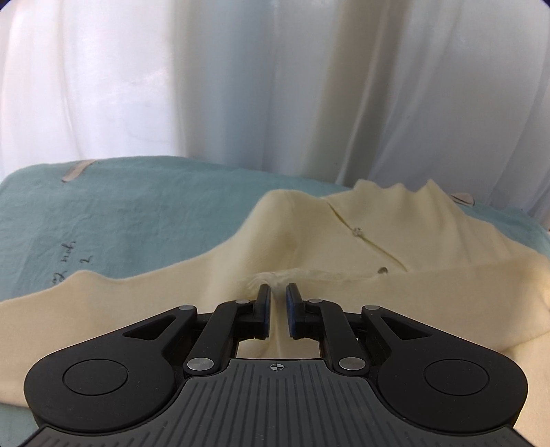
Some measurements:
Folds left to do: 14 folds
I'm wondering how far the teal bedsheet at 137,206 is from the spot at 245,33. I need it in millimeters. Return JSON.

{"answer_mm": 250}

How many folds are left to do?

There are 14 folds left to do.

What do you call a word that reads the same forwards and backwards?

A palindrome

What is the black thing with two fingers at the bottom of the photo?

It is a gripper.

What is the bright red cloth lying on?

The cloth is cream, not red; it lies on a blue-green surface.

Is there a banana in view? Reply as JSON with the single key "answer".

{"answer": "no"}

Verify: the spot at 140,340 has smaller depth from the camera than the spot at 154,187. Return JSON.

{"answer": true}

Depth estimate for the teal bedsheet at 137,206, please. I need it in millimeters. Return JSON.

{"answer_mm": 252}

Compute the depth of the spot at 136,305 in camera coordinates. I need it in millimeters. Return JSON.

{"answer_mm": 168}

